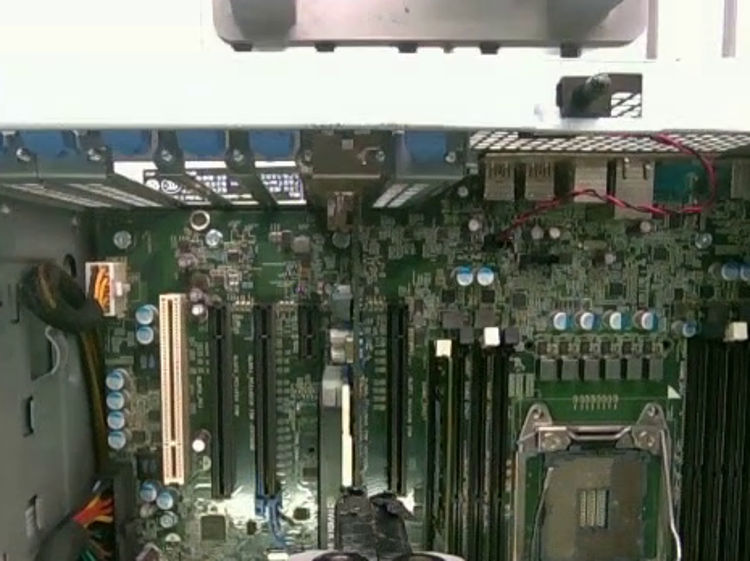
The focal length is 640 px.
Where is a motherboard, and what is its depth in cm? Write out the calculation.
Position in the image: (466, 353)
Opposite edges: (109, 373), (688, 371)
Size in the image = √((688 - 109)² + (373 - 371)²) = 579 px
Physical size ≈ 27.2 cm
Distance from the camera = focal length · physical size / size in the image = 640 · 27.2 / 579 = 30.1 cm
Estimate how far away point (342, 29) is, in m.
0.301
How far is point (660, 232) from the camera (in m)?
0.296
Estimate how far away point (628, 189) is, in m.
0.265
